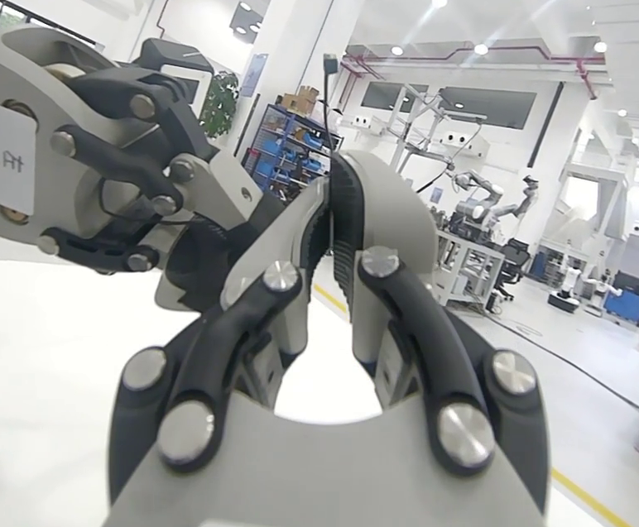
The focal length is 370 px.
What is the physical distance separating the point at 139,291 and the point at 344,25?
536.7 cm

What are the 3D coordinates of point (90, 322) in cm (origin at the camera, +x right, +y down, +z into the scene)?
(-27.5, 6.2, 48.5)

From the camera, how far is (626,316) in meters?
6.498

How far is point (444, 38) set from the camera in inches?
235.75

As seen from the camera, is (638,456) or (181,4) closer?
(638,456)

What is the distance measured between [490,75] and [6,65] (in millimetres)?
8046

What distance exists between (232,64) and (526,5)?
17.851 feet

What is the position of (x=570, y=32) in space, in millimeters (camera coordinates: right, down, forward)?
(3773, -3415, 4704)

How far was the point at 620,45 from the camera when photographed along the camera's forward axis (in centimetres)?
427.2

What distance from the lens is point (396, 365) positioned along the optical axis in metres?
0.087

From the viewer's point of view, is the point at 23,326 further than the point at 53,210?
Yes

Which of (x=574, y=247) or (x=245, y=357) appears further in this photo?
(x=574, y=247)

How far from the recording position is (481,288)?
4.585m

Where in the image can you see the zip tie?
(326, 119)

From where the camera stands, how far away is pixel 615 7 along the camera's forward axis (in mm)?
3754

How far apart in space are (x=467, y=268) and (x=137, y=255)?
15.164 ft

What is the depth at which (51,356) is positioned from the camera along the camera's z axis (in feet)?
1.353

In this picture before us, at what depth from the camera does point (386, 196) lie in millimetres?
92
